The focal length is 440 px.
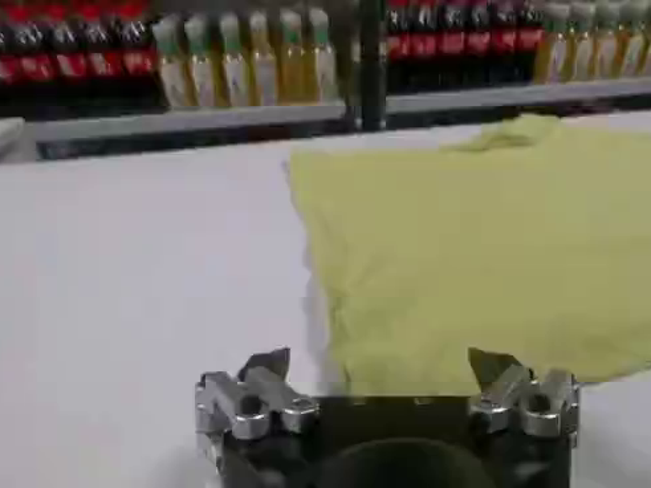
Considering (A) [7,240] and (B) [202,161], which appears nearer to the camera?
(A) [7,240]

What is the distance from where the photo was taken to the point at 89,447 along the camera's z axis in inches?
8.89

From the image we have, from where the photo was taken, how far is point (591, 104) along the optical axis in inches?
52.98

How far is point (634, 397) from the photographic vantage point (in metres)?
0.223

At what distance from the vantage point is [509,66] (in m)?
1.146

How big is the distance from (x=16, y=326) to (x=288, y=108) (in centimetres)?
89.1

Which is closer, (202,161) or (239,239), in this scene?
(239,239)

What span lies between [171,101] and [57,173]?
1.868ft

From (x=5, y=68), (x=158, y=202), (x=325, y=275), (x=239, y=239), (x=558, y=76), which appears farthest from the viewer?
(x=558, y=76)

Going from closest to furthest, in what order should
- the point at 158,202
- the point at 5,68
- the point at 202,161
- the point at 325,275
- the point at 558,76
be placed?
the point at 325,275, the point at 158,202, the point at 202,161, the point at 5,68, the point at 558,76

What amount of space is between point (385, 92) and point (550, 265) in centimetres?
79.6

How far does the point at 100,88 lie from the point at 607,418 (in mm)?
1175

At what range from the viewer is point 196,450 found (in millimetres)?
219

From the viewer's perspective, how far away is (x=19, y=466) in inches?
8.64

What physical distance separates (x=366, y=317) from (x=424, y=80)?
100.8 cm

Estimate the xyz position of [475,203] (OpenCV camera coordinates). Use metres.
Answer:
(0.152, -0.041, 0.433)

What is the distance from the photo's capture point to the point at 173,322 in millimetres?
305

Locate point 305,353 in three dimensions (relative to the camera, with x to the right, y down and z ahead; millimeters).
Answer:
(-12, 67, 270)

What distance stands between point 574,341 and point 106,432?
0.885 feet

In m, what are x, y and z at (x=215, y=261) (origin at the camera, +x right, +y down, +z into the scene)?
(-0.091, 0.015, 0.370)

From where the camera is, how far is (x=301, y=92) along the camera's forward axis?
111.2 centimetres

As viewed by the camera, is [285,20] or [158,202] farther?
[285,20]

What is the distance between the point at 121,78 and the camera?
105.4 cm
